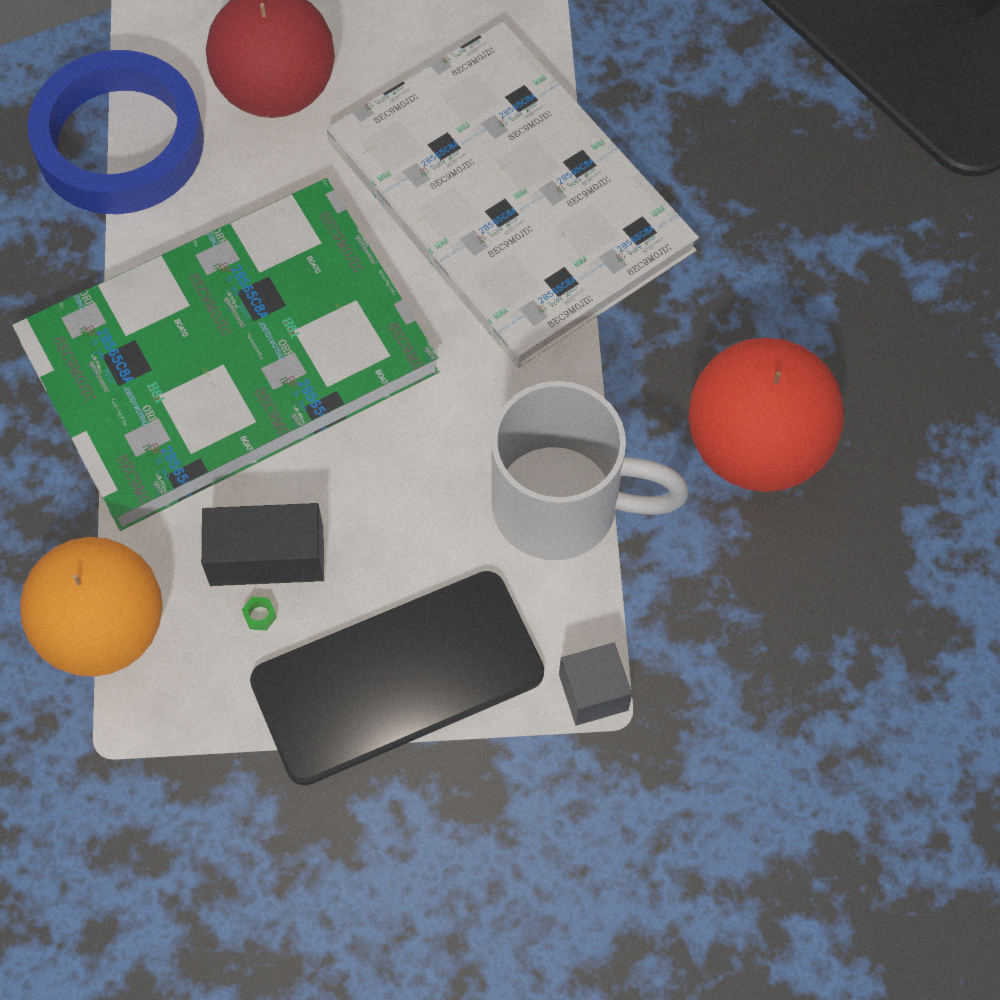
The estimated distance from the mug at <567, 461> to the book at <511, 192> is 17.3 cm.
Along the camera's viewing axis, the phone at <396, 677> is 101.3 cm out.
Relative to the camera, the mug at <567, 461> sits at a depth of 106.9 cm.
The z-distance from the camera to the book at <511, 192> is 112.6 cm.
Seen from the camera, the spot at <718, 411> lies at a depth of 101.3 cm.
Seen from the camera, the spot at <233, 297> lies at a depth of 109.3 cm.
